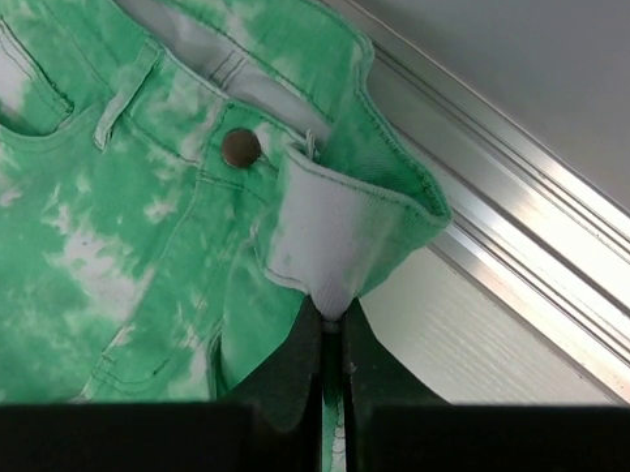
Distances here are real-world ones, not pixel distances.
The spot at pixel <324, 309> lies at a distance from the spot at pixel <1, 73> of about 0.254 m.
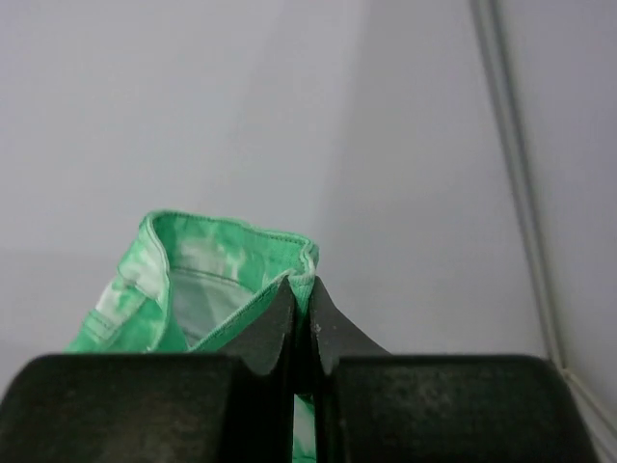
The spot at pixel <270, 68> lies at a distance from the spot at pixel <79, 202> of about 0.312 m.
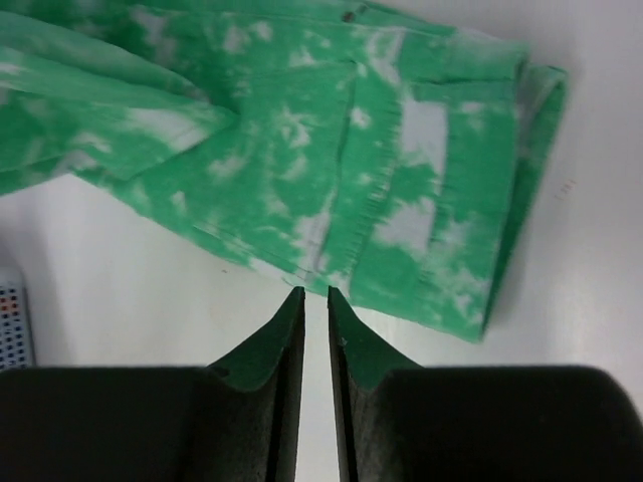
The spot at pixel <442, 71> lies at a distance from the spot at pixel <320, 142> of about 0.098 m.
